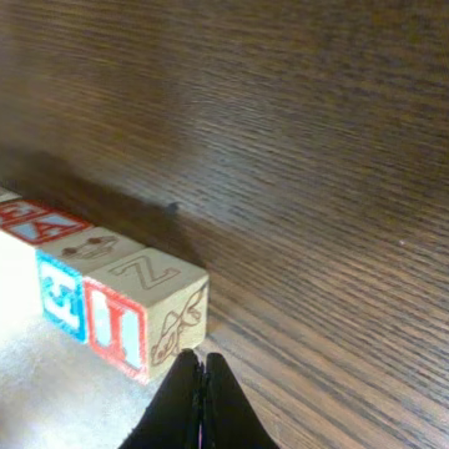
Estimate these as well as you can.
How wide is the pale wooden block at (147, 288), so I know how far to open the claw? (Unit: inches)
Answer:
1.6 inches
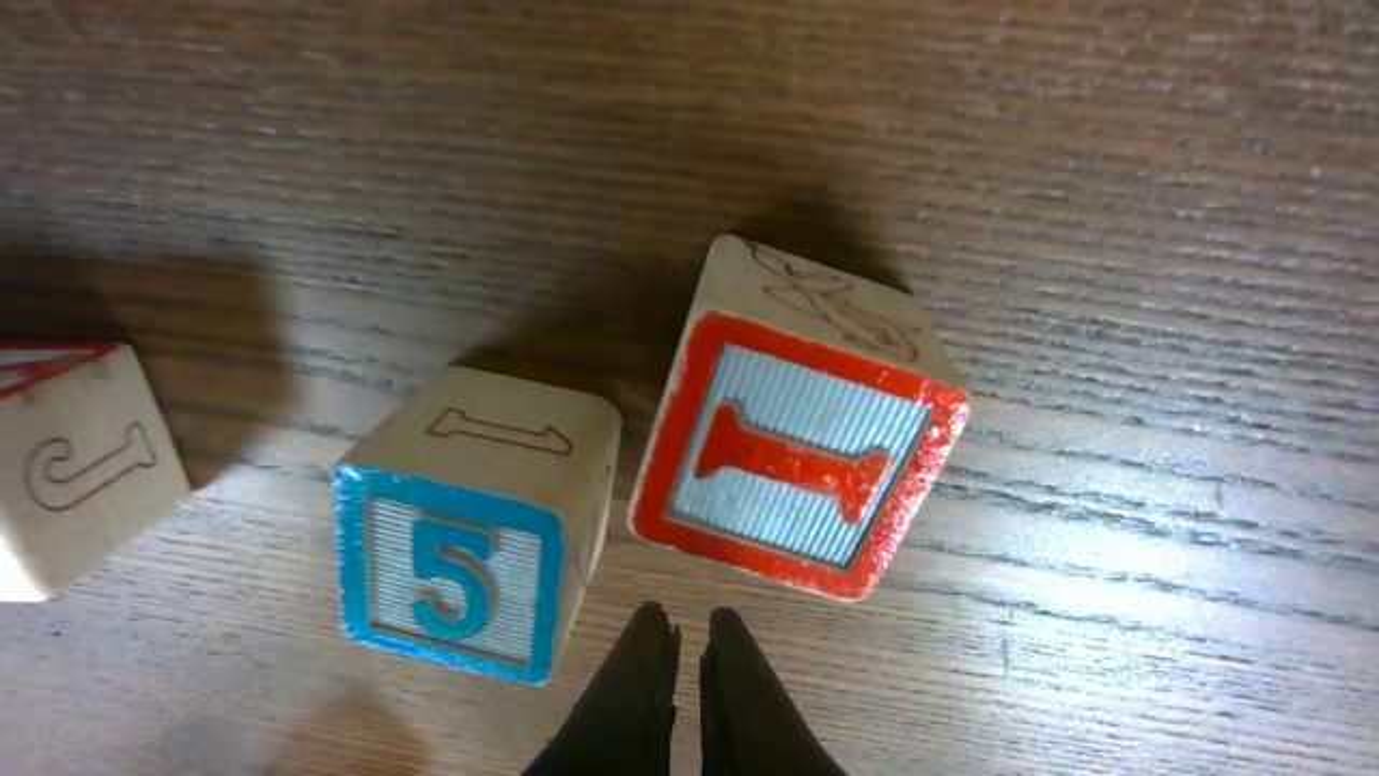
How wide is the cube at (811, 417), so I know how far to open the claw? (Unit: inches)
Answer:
1.2 inches
